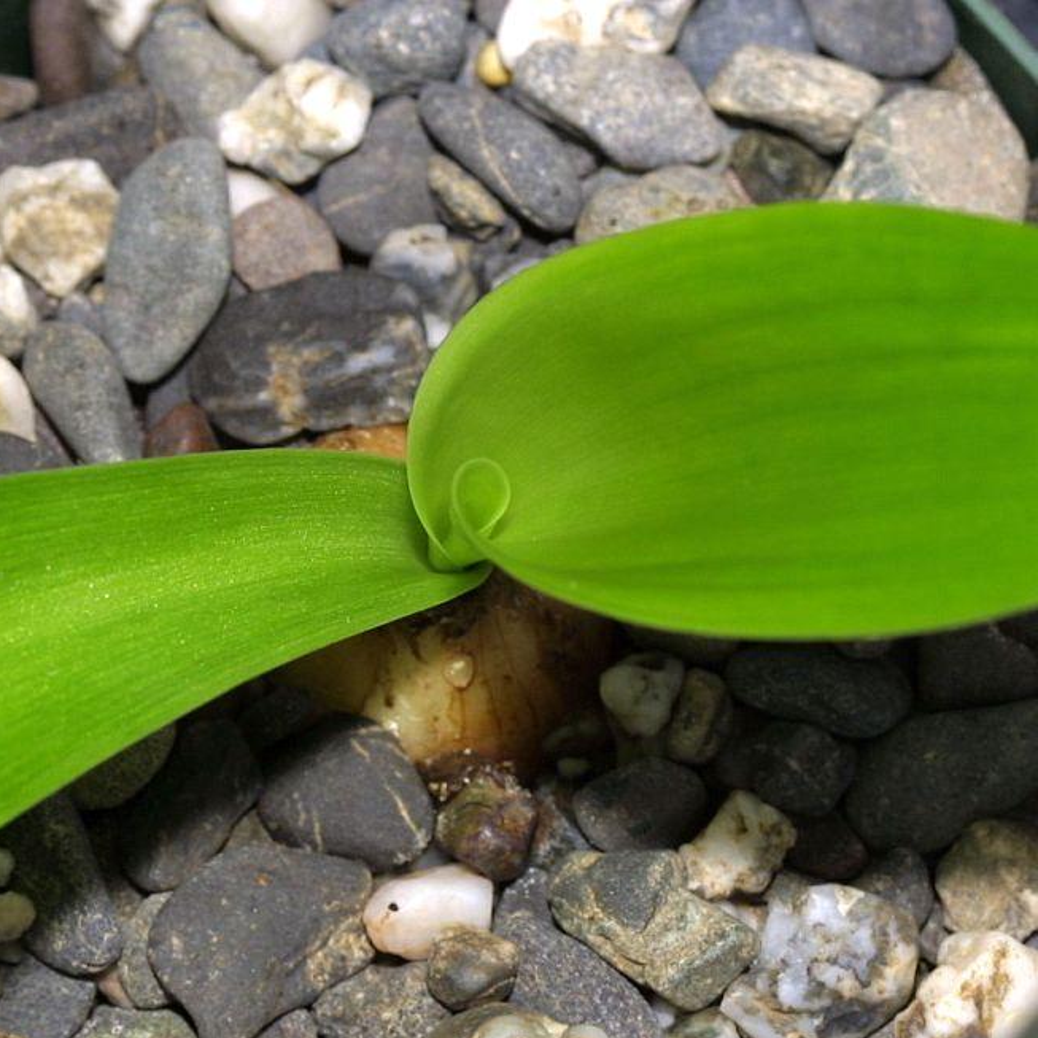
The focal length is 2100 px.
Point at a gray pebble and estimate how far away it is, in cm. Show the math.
Location: (169, 256)
Edges: (140, 380), (194, 139)
Apparent size = sqrt((194 - 140)**2 + (380 - 139)**2) = 247 px
Physical size ~ 2.4 cm
Distance from the camera = focal length * physical size / apparent size = 2100 * 2.4 / 247 = 20.4 cm
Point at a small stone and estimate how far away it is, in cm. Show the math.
Location: (312, 356)
Edges: (191, 385), (423, 331)
Apparent size = sqrt((423 - 191)**2 + (385 - 331)**2) = 238 px
Physical size ~ 2.2 cm
Distance from the camera = focal length * physical size / apparent size = 2100 * 2.2 / 238 = 19.4 cm
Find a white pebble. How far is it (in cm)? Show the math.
Location: (426, 908)
Edges: (367, 929), (493, 886)
Apparent size = sqrt((493 - 367)**2 + (929 - 886)**2) = 133 px
Physical size ~ 1.1 cm
Distance from the camera = focal length * physical size / apparent size = 2100 * 1.1 / 133 = 17.4 cm
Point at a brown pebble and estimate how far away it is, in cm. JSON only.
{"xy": [282, 242], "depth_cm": 20.6}
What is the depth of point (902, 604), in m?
0.139
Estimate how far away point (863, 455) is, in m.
0.148
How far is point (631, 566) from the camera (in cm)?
15.1
